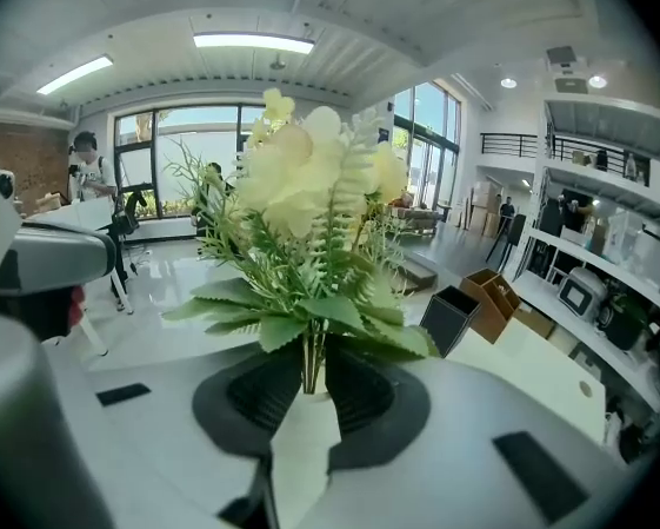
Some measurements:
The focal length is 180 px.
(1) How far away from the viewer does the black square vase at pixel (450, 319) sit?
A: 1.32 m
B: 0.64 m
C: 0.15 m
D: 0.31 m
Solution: D
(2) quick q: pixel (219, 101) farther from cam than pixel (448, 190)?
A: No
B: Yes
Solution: A
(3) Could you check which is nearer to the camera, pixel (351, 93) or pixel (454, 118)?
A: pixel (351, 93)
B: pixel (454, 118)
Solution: A
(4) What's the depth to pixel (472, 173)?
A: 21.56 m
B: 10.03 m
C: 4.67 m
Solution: C
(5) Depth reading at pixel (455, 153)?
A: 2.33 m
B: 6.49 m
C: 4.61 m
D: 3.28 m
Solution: C
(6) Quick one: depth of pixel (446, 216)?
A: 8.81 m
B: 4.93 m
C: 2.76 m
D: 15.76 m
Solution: B
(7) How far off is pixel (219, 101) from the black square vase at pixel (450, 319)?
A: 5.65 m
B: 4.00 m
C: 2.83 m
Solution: B
